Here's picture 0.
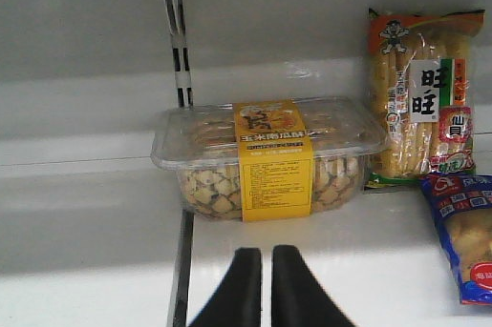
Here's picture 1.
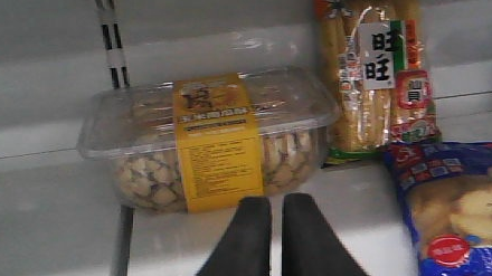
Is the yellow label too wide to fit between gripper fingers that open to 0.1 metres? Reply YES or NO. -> NO.
